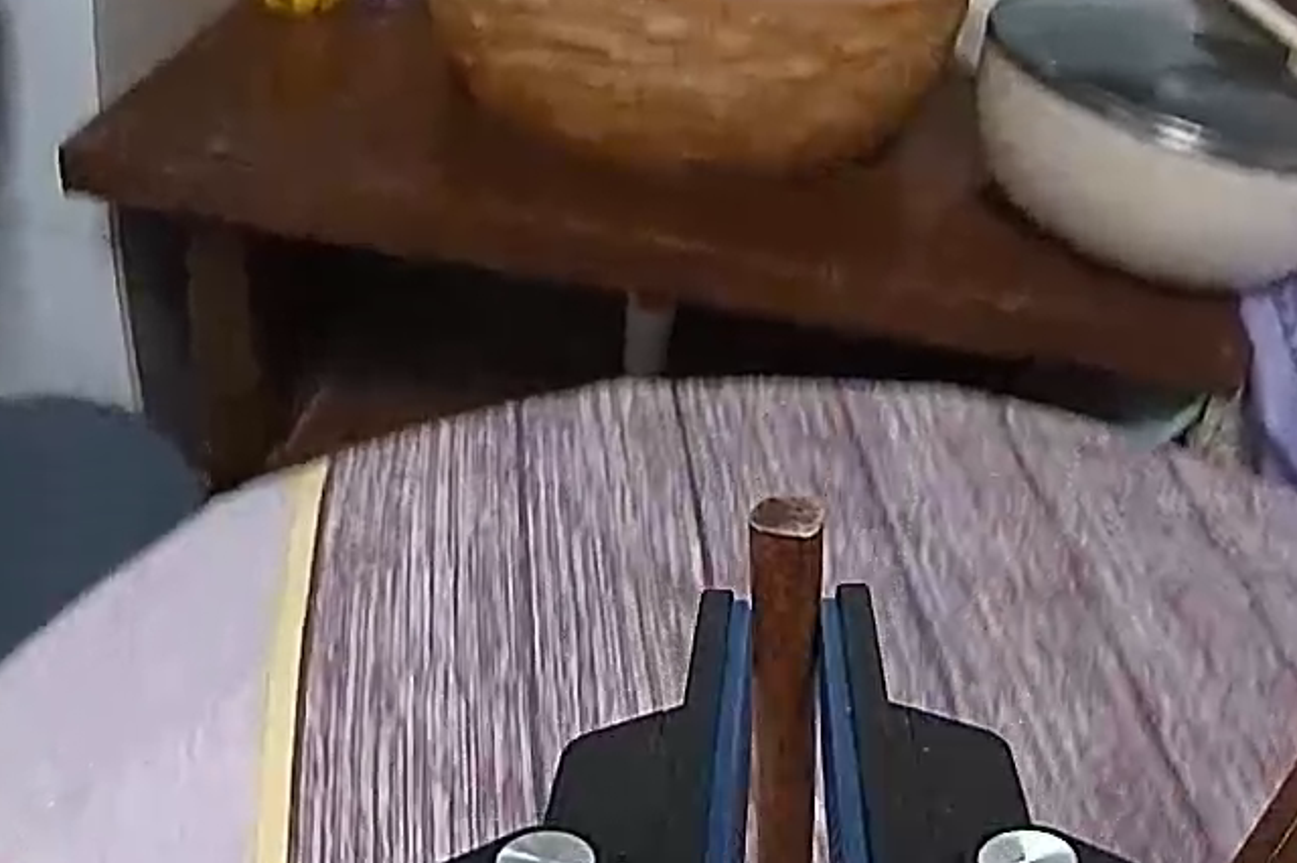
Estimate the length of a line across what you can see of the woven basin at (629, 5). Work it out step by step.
Physical size ≈ 34.5 cm
Edge pixels: (430, 1), (959, 23)
Size in the image = √((959 − 430)² + (23 − 1)²) = 529 px
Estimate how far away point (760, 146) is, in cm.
77.4
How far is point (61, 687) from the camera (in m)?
0.38
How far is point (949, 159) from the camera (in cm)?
89.9
